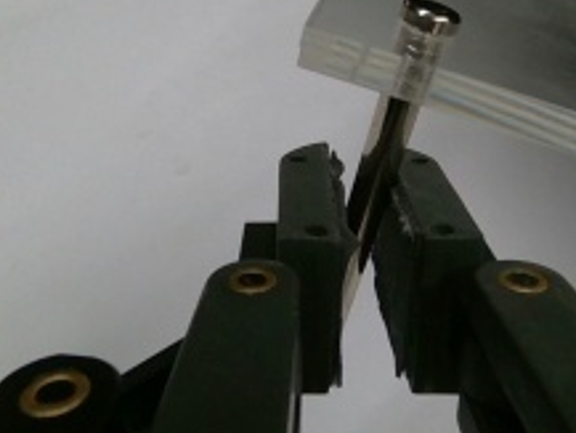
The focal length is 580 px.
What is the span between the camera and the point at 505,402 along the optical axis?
7.0cm

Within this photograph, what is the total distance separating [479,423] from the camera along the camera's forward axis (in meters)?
0.07

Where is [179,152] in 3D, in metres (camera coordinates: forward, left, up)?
(0.213, 0.040, 0.024)

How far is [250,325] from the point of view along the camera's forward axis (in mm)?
67

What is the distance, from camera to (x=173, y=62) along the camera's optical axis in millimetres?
236

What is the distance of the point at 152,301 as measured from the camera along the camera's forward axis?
0.595 feet

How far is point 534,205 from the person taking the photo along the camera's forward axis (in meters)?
0.22

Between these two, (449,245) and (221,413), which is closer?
(221,413)

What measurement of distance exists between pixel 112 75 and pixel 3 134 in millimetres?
46

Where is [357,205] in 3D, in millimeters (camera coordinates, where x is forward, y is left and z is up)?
(101, -12, 2)

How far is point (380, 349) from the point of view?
18.3cm

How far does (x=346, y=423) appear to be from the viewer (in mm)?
170

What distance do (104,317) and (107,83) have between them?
0.10m

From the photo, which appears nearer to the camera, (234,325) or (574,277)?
(234,325)

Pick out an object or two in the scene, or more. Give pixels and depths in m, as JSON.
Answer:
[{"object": "metal standoff leg", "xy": [388, 142], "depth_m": 0.094}]

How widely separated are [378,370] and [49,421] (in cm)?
13.5

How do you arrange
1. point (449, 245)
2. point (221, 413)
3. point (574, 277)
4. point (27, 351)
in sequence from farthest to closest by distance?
point (574, 277) → point (27, 351) → point (449, 245) → point (221, 413)

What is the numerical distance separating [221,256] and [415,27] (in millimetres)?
124
